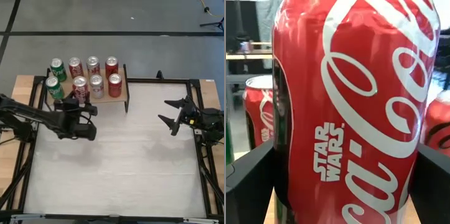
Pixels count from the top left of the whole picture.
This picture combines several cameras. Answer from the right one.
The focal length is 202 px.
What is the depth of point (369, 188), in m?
0.071
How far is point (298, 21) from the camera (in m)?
0.064
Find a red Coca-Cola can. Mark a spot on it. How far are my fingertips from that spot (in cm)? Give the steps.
Where the fingertips would meet: pixel (329, 149), depth ~ 11.0 cm
Red Coca-Cola can: pixel (360, 112), depth ~ 6.4 cm
Ahead = object depth - fingertip depth = 6.4 - 11.0 = -4.6 cm
Right of the fingertips ~ 0.5 cm
Down from the fingertips ~ -2.0 cm
Total distance = sqrt(ahead**2 + right**2 + down**2) = sqrt((-4.6)**2 + 0.5**2 + (-2.0)**2) = 5.0 cm
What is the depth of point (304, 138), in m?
0.070
